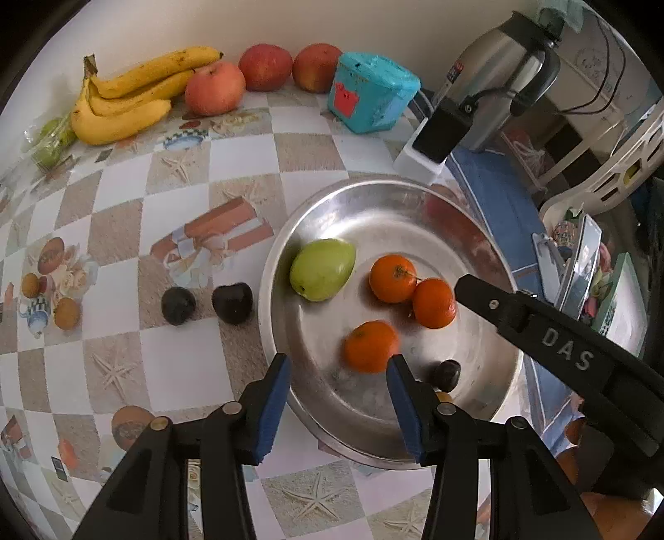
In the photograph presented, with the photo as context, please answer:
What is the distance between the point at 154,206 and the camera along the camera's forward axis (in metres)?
0.18

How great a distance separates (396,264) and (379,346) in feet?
0.20

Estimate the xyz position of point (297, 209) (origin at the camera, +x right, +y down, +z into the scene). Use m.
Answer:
(-0.028, -0.058, 0.174)

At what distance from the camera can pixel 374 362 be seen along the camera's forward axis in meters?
0.17

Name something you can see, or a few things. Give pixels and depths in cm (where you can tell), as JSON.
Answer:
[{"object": "kettle", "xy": [498, 75]}, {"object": "steel bowl", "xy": [266, 299], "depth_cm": 15.1}, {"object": "teal box", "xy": [372, 98], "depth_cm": 21.1}, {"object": "orange", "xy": [370, 346], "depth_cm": 16.6}, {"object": "green fruit", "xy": [323, 269], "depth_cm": 16.5}]

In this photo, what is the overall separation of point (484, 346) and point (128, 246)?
340mm

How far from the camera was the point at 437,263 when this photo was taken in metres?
0.23

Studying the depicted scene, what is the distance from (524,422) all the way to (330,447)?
110 mm

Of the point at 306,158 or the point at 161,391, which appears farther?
the point at 306,158

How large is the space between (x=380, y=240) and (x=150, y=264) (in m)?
0.20

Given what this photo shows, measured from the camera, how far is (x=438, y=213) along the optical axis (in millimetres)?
226

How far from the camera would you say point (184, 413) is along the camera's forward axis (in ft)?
0.47

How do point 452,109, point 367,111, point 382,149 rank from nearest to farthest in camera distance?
point 452,109 < point 367,111 < point 382,149

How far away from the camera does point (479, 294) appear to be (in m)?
0.13

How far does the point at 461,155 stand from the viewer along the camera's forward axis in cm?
31.3

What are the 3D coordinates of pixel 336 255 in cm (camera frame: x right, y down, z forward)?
(0.0, -2.5, 17.0)

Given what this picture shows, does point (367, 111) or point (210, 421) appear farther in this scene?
point (367, 111)

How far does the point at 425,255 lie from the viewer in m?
0.23
